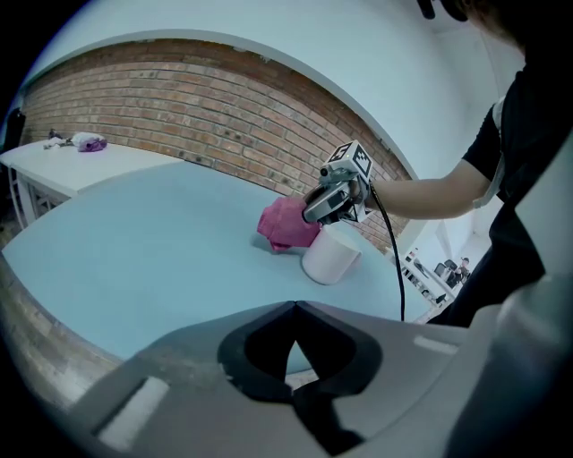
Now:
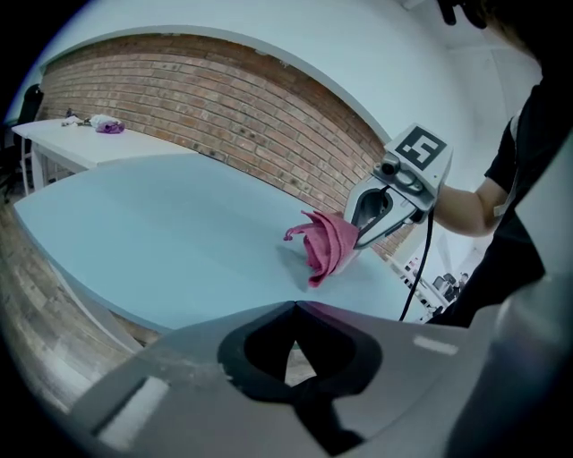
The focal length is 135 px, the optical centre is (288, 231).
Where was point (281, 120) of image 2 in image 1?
[267, 118]
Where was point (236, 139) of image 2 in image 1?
[222, 143]
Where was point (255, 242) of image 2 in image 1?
[244, 258]
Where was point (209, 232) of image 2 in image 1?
[194, 253]
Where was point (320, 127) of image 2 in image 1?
[308, 122]
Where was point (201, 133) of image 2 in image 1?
[186, 140]
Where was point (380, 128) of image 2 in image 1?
[371, 118]
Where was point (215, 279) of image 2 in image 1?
[201, 309]
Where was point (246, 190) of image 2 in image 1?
[235, 197]
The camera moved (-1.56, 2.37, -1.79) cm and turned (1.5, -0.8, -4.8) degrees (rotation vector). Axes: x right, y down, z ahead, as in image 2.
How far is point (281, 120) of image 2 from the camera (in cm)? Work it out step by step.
Same point in image 1: (267, 118)
Lens distortion: too large to triangulate
Estimated depth ≈ 59.0 cm
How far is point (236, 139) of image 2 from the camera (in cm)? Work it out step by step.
Same point in image 1: (222, 143)
Lens distortion: too large to triangulate
Estimated depth ≈ 60.6 cm
